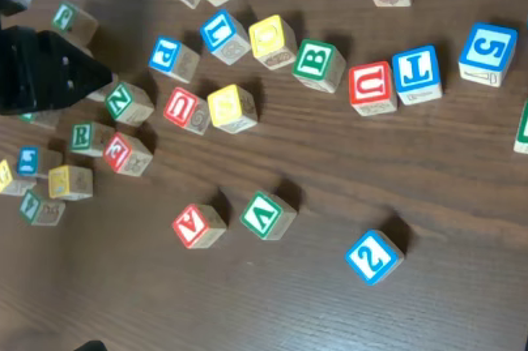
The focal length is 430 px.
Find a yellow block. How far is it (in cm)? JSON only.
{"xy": [267, 30], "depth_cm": 35.5}
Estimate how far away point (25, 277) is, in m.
0.496
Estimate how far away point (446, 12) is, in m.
0.328
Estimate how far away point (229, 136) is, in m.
0.398
